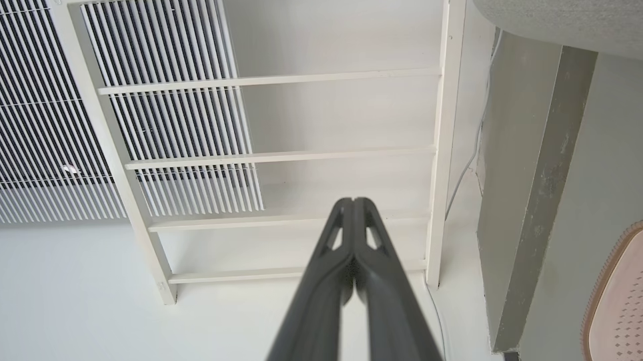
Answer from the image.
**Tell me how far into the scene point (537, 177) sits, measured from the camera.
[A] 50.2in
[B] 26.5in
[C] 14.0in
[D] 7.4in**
B

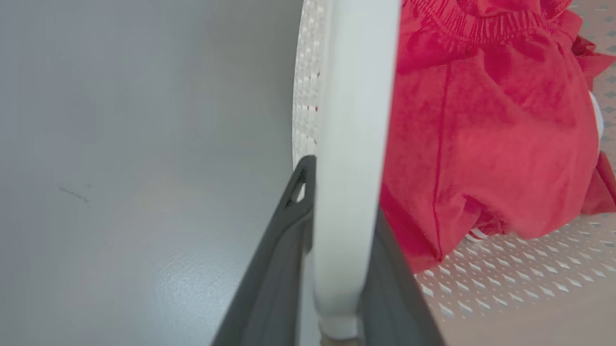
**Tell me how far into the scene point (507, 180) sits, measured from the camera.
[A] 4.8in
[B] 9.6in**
A

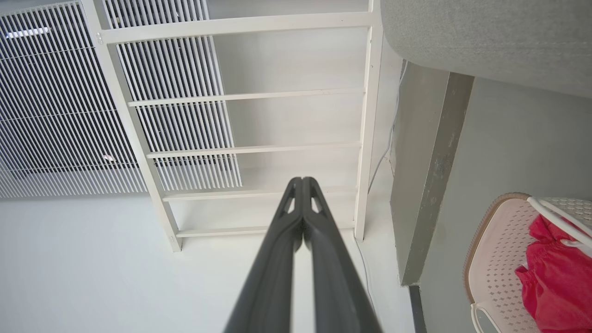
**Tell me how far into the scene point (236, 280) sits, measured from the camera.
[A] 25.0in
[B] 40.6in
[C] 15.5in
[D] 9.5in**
B

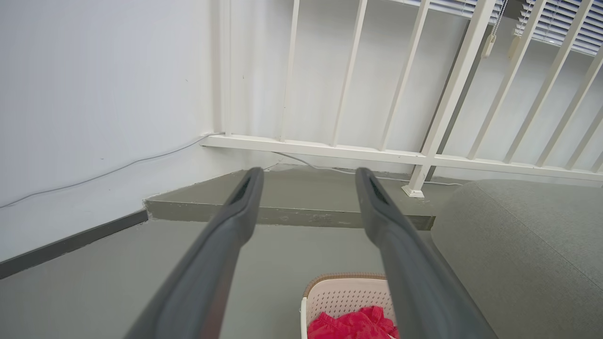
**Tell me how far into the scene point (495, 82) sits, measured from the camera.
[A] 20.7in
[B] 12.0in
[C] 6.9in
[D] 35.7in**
D

